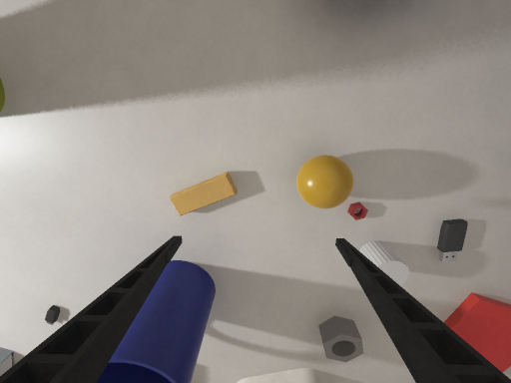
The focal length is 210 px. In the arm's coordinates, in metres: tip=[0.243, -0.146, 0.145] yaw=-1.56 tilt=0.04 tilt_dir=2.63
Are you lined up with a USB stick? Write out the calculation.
USB stick: at (451, 239)
Where the gripper would land: (260, 192)
Gap right in the image ≈ 0.166 m
Gap up in the image ≈ -0.038 m
Image right, in the arm's axes = (cos(yaw), sin(yaw)) = (cos(-1.56), sin(-1.56)) = (0.011, -1.000)
Image up, in the arm's axes = (-sin(yaw), cos(yaw)) = (1.000, 0.011)
Move = gap right × image right + gap up × image up = 0.166 × (0.011, -1.000) + (-0.038) × (1.000, 0.011) = (-0.036, -0.166) m
Target = tip + move = (0.243, -0.146) + (-0.036, -0.166) = (0.207, -0.312) m
Distance to move = √((-0.036)² + (-0.166)²) = 0.170 m
Lined up (within 0.02 m)? 0.170 ≥ 0.02, so no
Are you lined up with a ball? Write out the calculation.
Ball: at (324, 182)
Where the gripper would land: (260, 192)
Gap right in the image ≈ 0.042 m
Gap up in the image ≈ 0.023 m
Image right, in the arm's axes = (cos(yaw), sin(yaw)) = (cos(-1.56), sin(-1.56)) = (0.011, -1.000)
Image up, in the arm's axes = (-sin(yaw), cos(yaw)) = (1.000, 0.011)
Move = gap right × image right + gap up × image up = 0.042 × (0.011, -1.000) + 0.023 × (1.000, 0.011) = (0.023, -0.042) m
Target = tip + move = (0.243, -0.146) + (0.023, -0.042) = (0.266, -0.188) m
Distance to move = √(0.023² + (-0.042)²) = 0.048 m
Lined up (within 0.02 m)? 0.048 ≥ 0.02, so no
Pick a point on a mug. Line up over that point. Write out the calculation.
Mug: at (166, 329)
Where the gripper would land: (260, 192)
Gap right in the image ≈ -0.065 m
Gap up in the image ≈ -0.079 m
Image right, in the arm's axes = (cos(yaw), sin(yaw)) = (cos(-1.56), sin(-1.56)) = (0.011, -1.000)
Image up, in the arm's axes = (-sin(yaw), cos(yaw)) = (1.000, 0.011)
Move = gap right × image right + gap up × image up = -0.065 × (0.011, -1.000) + (-0.079) × (1.000, 0.011) = (-0.080, 0.064) m
Target = tip + move = (0.243, -0.146) + (-0.080, 0.064) = (0.163, -0.082) m
Distance to move = √((-0.080)² + 0.064²) = 0.102 m
Lined up already (within 0.02 m)? 0.102 ≥ 0.02, so no
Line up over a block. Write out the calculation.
Block: at (204, 193)
Where the gripper would land: (260, 192)
Gap right in the image ≈ -0.047 m
Gap up in the image ≈ 0.002 m
Image right, in the arm's axes = (cos(yaw), sin(yaw)) = (cos(-1.56), sin(-1.56)) = (0.011, -1.000)
Image up, in the arm's axes = (-sin(yaw), cos(yaw)) = (1.000, 0.011)
Move = gap right × image right + gap up × image up = -0.047 × (0.011, -1.000) + 0.002 × (1.000, 0.011) = (0.001, 0.047) m
Target = tip + move = (0.243, -0.146) + (0.001, 0.047) = (0.244, -0.099) m
Distance to move = √(0.001² + 0.047²) = 0.047 m
Lined up already (within 0.02 m)? 0.047 ≥ 0.02, so no
